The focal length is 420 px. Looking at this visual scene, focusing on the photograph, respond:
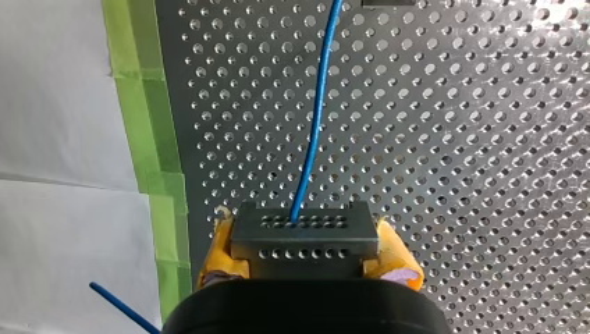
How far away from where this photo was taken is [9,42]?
398 mm

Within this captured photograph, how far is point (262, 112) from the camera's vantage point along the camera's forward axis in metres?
0.385

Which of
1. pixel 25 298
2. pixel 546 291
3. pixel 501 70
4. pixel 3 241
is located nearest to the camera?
pixel 501 70

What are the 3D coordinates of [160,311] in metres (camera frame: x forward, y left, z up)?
(0.501, 0.162, -0.157)

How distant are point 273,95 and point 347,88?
0.066 m

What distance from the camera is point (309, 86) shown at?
37.0 centimetres

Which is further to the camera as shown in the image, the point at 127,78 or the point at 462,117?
the point at 127,78

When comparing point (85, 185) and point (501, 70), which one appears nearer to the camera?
point (501, 70)

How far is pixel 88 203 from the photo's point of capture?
45.9 cm

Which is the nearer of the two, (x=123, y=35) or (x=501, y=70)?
(x=501, y=70)

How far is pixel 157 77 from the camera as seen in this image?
38.8 cm

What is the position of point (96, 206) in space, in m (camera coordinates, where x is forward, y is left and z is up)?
(0.459, 0.218, -0.030)

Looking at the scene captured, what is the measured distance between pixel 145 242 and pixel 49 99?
0.175 metres

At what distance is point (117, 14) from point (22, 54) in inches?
4.35

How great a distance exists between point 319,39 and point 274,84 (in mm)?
55

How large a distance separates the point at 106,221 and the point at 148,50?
7.88 inches

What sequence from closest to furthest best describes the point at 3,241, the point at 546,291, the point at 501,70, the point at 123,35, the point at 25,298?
the point at 501,70, the point at 123,35, the point at 546,291, the point at 3,241, the point at 25,298

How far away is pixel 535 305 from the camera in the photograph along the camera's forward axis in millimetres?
422

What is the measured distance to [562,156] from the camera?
36.1cm

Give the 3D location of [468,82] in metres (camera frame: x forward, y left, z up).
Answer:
(0.352, -0.143, 0.080)

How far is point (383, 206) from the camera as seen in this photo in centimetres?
40.7

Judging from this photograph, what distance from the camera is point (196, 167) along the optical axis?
16.46 inches
